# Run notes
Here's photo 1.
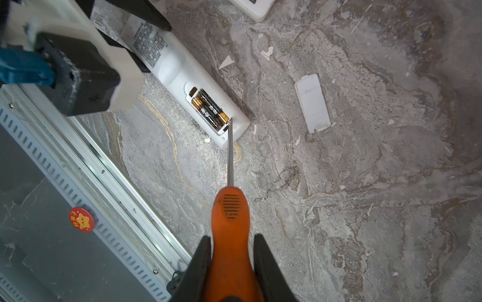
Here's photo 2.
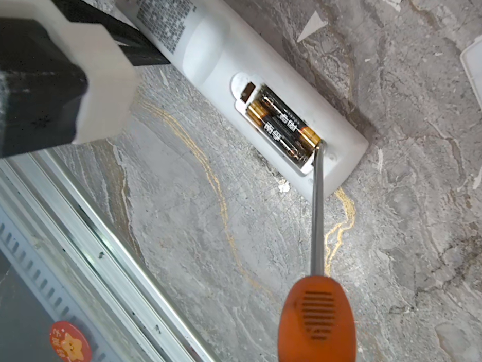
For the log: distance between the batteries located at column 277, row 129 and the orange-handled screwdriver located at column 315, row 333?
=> I'd say 14 centimetres.
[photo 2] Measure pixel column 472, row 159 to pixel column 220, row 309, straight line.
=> roughly 21 centimetres
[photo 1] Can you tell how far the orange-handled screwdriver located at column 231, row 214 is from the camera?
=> It's roughly 8 centimetres from the lens.
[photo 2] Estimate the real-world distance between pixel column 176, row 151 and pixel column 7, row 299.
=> Approximately 28 centimetres.
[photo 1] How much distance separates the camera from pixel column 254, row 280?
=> Maybe 7 centimetres.
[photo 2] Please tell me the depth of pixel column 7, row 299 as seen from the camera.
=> Looks like 41 centimetres.
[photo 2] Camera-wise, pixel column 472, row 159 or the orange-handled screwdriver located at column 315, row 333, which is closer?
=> The orange-handled screwdriver located at column 315, row 333, I think.
